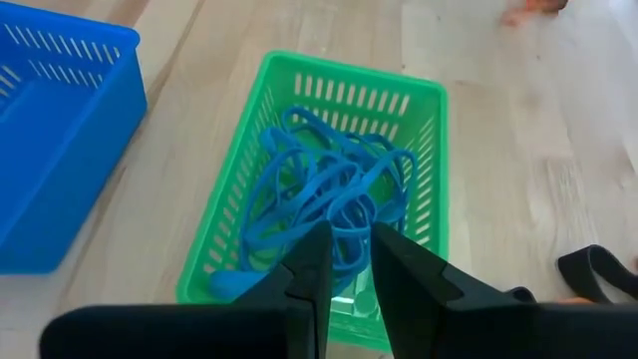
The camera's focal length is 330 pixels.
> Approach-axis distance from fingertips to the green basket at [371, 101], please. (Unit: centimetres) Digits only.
12.0
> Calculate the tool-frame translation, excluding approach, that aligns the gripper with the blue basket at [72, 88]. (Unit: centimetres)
left: 19.2; up: 3.6
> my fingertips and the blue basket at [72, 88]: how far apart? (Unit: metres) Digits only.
0.244
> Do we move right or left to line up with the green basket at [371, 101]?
right
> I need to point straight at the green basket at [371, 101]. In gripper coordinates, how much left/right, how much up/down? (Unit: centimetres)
right: 2.3; up: 3.0
